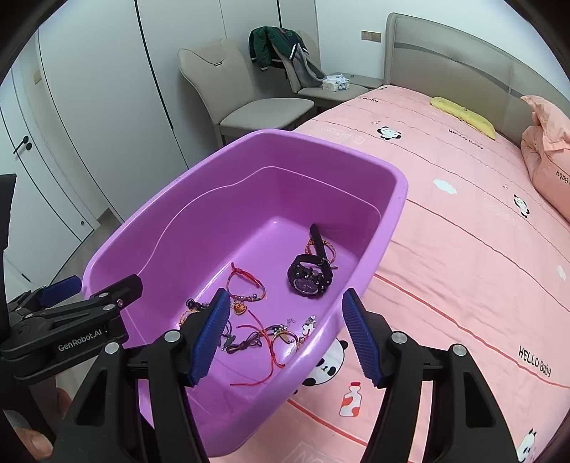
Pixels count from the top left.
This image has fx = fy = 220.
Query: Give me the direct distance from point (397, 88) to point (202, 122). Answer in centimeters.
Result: 133.0 cm
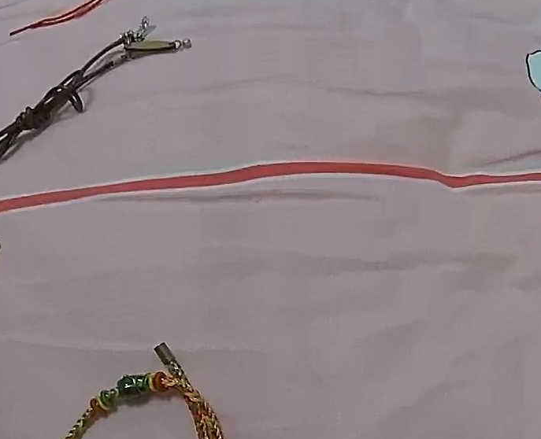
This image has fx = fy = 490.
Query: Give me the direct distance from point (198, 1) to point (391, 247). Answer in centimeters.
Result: 19.7 cm
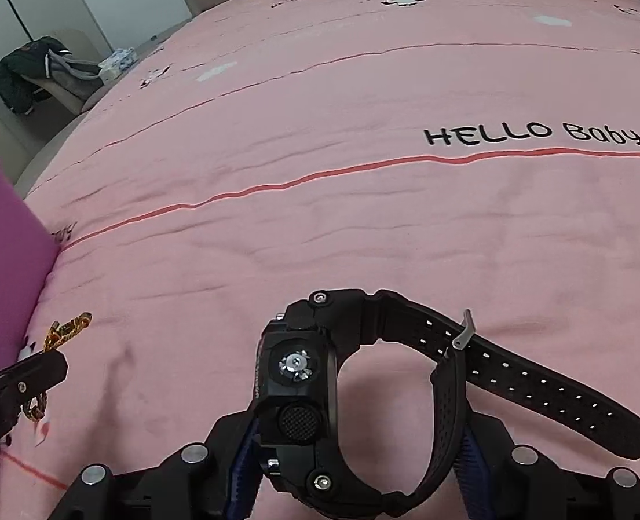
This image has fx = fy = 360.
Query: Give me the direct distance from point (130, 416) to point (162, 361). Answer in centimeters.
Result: 4.2 cm
